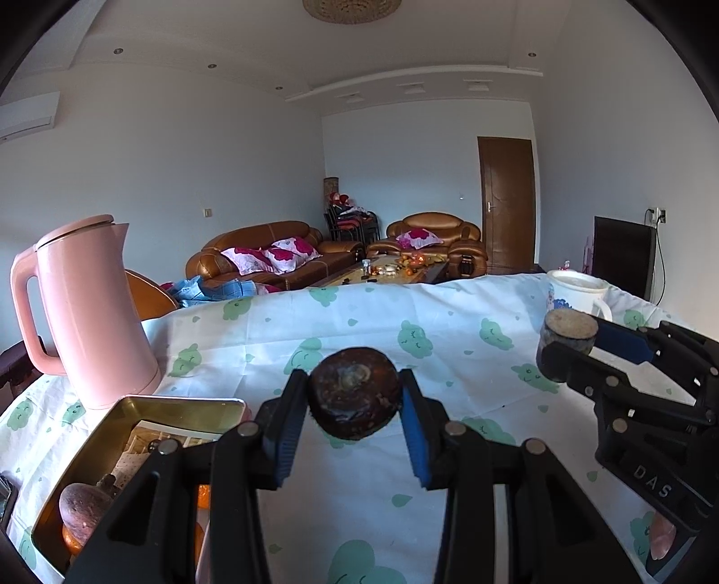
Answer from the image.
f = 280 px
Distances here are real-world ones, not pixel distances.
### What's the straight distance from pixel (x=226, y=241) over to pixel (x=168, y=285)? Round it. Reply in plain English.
About 1.1 m.

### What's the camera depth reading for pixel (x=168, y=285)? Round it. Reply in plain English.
Its depth is about 1.6 m.

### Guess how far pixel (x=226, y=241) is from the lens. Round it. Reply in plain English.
I'd estimate 2.5 m.

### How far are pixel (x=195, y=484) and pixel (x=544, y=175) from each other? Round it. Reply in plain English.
About 4.5 m.

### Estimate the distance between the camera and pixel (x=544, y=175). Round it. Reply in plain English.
I'd estimate 2.9 m.

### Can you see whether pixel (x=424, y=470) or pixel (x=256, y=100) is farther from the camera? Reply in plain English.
Pixel (x=256, y=100) is farther.

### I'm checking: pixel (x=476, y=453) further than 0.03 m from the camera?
Yep.

